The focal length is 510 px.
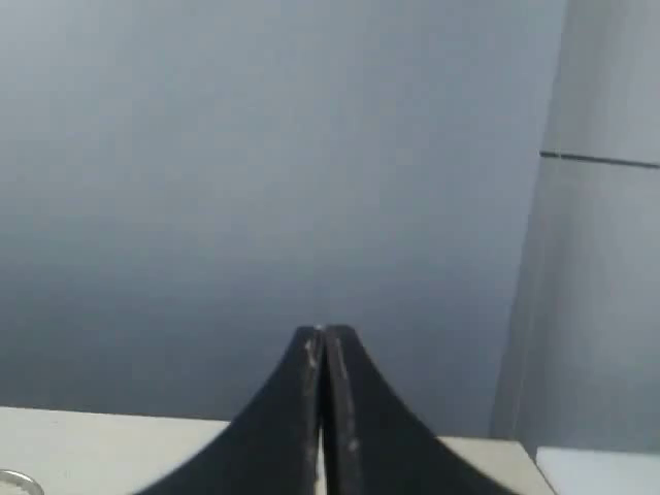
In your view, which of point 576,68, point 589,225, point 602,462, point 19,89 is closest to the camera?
point 602,462

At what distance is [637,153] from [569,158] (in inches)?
5.10

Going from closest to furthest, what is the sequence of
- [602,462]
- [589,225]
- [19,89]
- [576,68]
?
[602,462], [19,89], [576,68], [589,225]

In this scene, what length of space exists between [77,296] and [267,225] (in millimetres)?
349

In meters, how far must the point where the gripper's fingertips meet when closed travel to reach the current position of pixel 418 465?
0.06

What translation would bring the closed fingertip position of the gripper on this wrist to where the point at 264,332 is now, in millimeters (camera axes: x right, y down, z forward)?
(-117, 165, 823)

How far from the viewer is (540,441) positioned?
1051 millimetres

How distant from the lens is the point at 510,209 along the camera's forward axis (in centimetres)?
94.5

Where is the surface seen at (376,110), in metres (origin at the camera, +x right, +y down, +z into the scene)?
(0.084, -0.200, 0.877)

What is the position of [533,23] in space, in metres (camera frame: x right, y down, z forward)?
(0.347, -0.344, 0.867)

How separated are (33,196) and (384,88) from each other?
612 mm

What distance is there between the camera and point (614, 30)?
35.31 inches

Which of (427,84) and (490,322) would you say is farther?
(490,322)

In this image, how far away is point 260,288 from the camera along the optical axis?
924mm

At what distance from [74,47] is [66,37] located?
1.9cm

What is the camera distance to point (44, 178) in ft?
2.77

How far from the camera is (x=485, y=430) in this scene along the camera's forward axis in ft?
3.42

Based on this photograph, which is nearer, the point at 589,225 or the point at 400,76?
the point at 400,76

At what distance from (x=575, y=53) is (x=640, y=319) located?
53.2 centimetres

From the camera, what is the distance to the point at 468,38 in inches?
33.96

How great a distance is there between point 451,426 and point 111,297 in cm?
69.9

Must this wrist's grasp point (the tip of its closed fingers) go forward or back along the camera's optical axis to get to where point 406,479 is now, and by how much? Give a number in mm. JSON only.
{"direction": "back", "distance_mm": 58}

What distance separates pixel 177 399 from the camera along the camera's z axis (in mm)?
951

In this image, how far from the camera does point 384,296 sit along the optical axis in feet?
3.14

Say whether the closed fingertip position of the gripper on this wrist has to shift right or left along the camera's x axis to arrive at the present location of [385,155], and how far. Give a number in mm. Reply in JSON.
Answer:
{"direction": "right", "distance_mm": 101}

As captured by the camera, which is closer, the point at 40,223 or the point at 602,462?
the point at 602,462

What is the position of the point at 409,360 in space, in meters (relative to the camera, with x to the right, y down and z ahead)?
(0.159, 0.261, 0.992)
